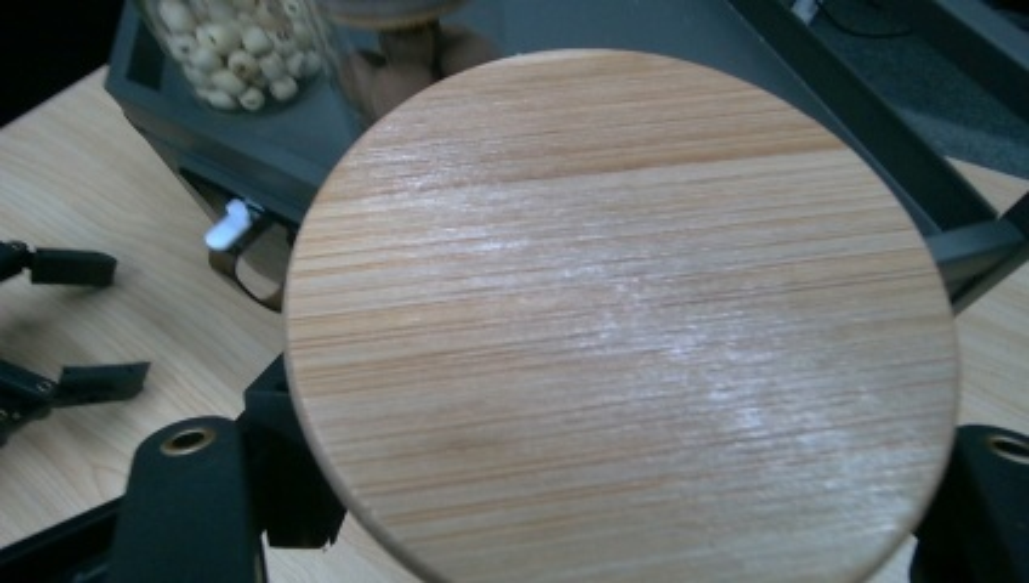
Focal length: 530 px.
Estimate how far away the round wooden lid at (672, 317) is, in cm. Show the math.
Physical span: about 8.4 cm
Opposite edges: (287, 317), (952, 317)
Apparent span = 952 - 287 = 665 px
Depth = focal length * physical span / apparent span = 530 * 8.4 / 665 = 6.7 cm
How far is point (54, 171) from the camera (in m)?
0.401
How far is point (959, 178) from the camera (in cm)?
17.9
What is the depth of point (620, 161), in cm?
7.6
